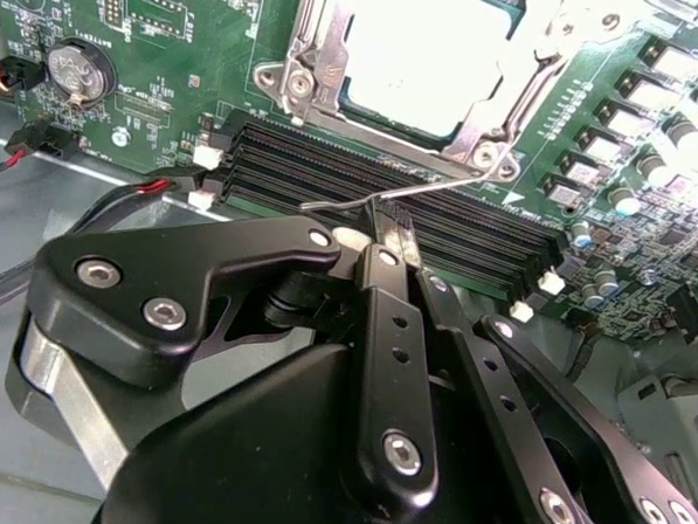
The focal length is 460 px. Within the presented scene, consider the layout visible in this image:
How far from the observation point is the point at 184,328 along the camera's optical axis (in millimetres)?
72

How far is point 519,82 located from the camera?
5.74 inches

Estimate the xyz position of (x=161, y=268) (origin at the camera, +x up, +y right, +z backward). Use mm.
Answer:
(-1, -33, -81)

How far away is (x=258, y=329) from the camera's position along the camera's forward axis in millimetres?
110

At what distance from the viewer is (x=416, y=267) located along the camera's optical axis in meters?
0.132

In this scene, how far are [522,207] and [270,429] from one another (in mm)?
150

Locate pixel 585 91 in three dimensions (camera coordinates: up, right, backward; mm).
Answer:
(56, 77, -151)

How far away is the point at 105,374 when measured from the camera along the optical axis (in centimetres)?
7.0

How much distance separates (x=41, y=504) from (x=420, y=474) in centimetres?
10.6

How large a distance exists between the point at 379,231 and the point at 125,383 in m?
0.088

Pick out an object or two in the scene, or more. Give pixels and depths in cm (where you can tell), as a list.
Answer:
- coin battery [78, 71]: 16.3 cm
- pale square cpu [426, 50]: 14.1 cm
- silvery cpu cover [315, 50]: 14.7 cm
- thin wire cpu locking lever [427, 188]

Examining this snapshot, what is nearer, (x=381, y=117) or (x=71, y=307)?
(x=71, y=307)

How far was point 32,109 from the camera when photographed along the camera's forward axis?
0.183 m

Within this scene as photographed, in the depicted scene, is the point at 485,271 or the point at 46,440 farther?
the point at 485,271

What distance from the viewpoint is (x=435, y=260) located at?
206 mm

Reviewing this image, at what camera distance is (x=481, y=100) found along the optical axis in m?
0.150

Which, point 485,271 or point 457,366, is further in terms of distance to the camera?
point 485,271

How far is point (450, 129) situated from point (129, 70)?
0.389ft
